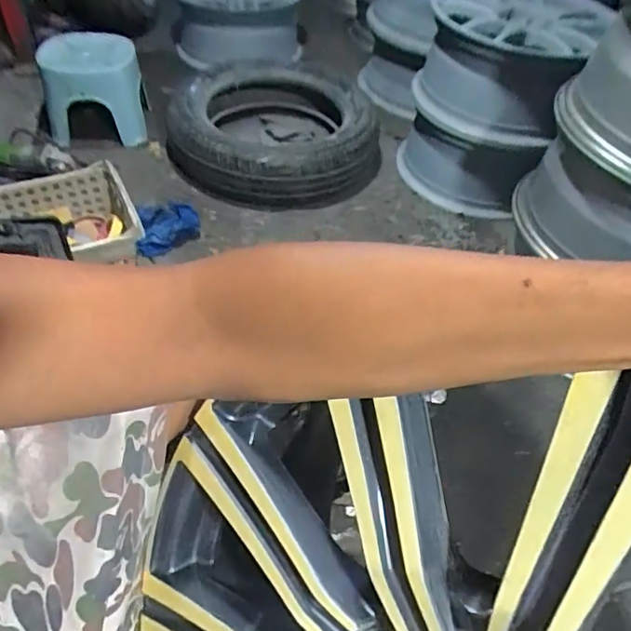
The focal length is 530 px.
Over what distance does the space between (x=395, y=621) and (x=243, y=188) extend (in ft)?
3.90

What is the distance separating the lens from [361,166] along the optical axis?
4.498 feet

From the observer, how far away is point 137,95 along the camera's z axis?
1.51 metres

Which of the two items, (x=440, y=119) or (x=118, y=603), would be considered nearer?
(x=118, y=603)

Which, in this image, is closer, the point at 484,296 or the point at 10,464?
the point at 484,296

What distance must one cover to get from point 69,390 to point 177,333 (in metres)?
0.05

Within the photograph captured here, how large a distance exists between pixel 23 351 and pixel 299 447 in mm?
397

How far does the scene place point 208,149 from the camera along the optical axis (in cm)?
134.1

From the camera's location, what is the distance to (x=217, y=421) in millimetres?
439

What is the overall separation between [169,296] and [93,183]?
1.06 metres

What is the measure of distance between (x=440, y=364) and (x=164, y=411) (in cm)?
25.0

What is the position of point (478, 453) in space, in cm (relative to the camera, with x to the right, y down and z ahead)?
(28.6, 24.2, 93.4)

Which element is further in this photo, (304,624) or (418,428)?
(304,624)

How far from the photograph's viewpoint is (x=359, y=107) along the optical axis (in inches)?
57.89

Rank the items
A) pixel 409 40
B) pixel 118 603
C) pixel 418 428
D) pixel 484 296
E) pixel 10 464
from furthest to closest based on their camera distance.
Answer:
1. pixel 409 40
2. pixel 118 603
3. pixel 10 464
4. pixel 418 428
5. pixel 484 296

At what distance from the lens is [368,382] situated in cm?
24.7

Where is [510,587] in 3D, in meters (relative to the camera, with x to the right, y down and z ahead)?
(0.105, 0.146, 0.286)

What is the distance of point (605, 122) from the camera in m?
0.75

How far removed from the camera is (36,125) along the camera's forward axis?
1500mm

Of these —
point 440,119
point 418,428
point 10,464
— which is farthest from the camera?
point 440,119

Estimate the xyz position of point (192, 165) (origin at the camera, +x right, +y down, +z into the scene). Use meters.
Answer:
(-0.336, -0.410, 1.453)

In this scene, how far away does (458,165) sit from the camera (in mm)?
1464

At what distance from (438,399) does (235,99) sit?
1.26m
